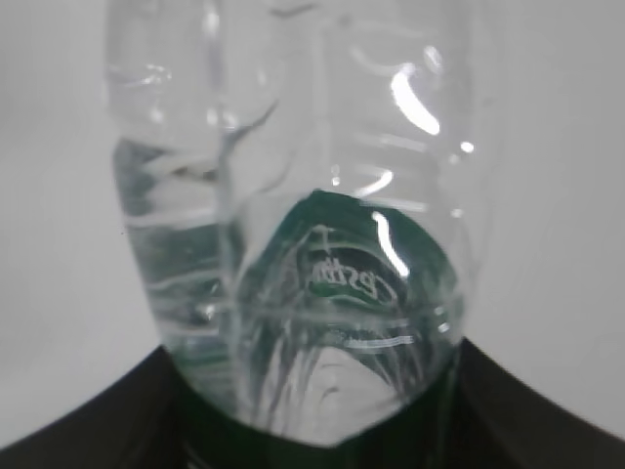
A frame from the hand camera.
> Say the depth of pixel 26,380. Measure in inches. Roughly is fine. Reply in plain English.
Pixel 26,380 lies at roughly 8 inches from the camera.
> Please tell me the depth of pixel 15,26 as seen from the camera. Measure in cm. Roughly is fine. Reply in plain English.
From the lens, pixel 15,26 is about 20 centimeters away.
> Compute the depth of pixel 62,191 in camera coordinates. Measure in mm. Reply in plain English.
Pixel 62,191 is at a depth of 234 millimeters.
